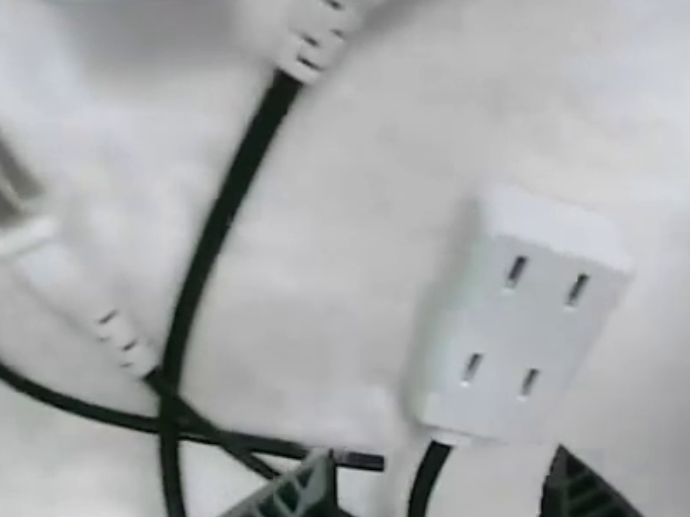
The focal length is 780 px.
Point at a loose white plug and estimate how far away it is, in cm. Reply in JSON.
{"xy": [2, 199], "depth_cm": 13.8}
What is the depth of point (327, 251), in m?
0.147
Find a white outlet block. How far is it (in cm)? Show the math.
Pixel: (514, 336)
Opposite edges: (432, 285), (583, 359)
Apparent span = √((583 − 432)² + (359 − 285)²) = 168 px
Physical span ≈ 3.4 cm
Distance = focal length × physical span ÷ apparent span = 780 × 3.4 ÷ 168 = 15.8 cm
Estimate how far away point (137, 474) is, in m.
0.180
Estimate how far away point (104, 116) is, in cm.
13.0
